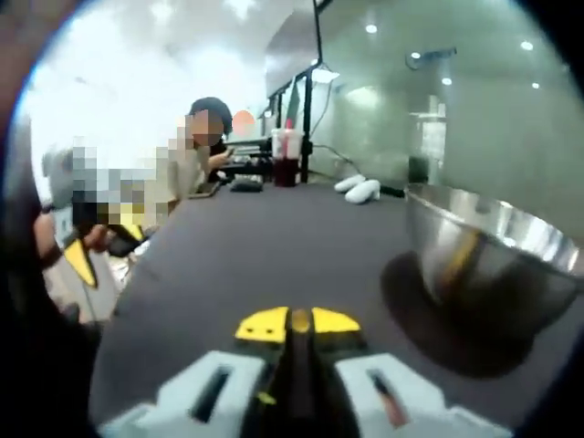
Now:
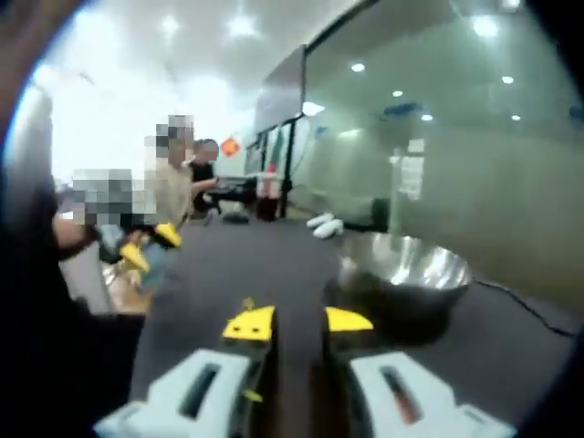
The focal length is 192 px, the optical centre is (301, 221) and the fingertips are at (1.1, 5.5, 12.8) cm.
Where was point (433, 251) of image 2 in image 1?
[528, 218]
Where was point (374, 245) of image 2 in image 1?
[460, 204]
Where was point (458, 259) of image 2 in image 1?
[561, 234]
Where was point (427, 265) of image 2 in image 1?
[523, 235]
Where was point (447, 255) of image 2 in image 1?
[545, 227]
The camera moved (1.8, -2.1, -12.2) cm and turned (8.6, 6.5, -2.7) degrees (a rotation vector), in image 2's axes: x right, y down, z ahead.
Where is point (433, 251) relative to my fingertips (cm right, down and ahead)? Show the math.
Match in image 1: (528, 218)
Lens distortion: too large to triangulate
Depth by eye ≈ 25.9 cm
Right of the camera ≈ 21.8 cm
Down from the camera ≈ 4.8 cm
From the fingertips = (right, down, depth) - fingertips = (21.8, 4.8, 25.9) - (1.1, 5.5, 12.8) = (20.7, -0.7, 13.1) cm
Would closing now pinch that exact spot? no
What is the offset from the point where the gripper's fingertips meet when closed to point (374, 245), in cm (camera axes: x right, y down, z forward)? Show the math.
Match in image 1: (460, 204)
Lens distortion: too large to triangulate
Depth by eye ≈ 30.1 cm
Right of the camera ≈ 12.1 cm
Down from the camera ≈ 4.0 cm
From the fingertips = (right, down, depth) - fingertips = (12.1, 4.0, 30.1) - (1.1, 5.5, 12.8) = (11.0, -1.5, 17.3) cm
Would closing now pinch that exact spot? no
